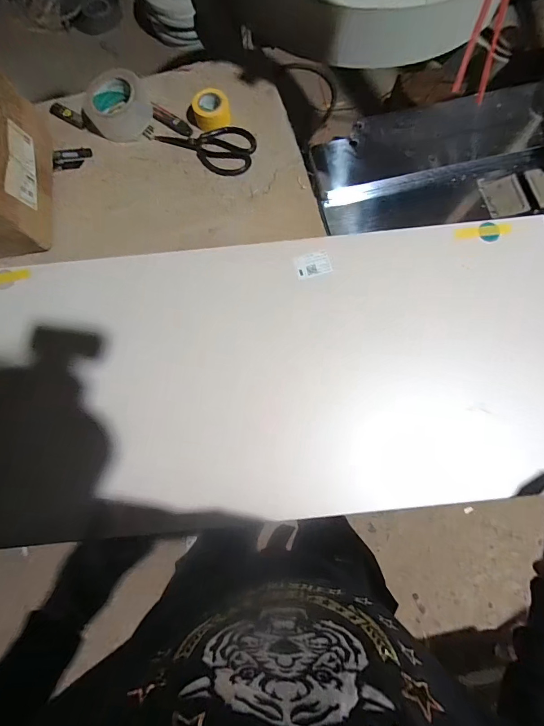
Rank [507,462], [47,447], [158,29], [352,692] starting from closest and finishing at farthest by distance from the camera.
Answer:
[352,692], [507,462], [47,447], [158,29]

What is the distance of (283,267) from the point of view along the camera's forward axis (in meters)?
0.58

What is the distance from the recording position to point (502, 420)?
1.896ft

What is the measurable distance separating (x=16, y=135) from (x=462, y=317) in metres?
0.80

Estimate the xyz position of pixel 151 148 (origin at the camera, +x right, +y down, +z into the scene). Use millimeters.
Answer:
(-228, -407, 642)

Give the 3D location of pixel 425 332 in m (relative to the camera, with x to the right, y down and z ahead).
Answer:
(0.278, -0.057, 0.625)

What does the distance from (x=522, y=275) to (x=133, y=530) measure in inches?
29.26

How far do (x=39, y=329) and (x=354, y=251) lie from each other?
53.3 centimetres

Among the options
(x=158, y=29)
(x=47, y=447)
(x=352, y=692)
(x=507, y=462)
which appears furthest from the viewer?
(x=158, y=29)

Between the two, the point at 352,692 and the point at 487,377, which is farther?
the point at 487,377

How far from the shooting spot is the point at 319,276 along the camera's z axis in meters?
0.58

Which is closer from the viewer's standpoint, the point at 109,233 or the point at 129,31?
the point at 109,233

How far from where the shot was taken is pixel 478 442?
584 millimetres

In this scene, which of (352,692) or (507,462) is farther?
(507,462)

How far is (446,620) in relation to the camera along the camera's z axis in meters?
1.31

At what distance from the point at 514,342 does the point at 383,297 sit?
22.6 centimetres

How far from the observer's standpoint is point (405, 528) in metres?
1.40

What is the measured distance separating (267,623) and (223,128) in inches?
29.81

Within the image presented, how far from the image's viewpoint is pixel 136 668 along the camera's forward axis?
1.495 ft

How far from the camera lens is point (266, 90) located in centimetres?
66.9

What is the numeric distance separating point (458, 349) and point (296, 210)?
0.38 m

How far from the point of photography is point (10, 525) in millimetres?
564

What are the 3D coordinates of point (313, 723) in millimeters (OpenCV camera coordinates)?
(25, 214, 208)
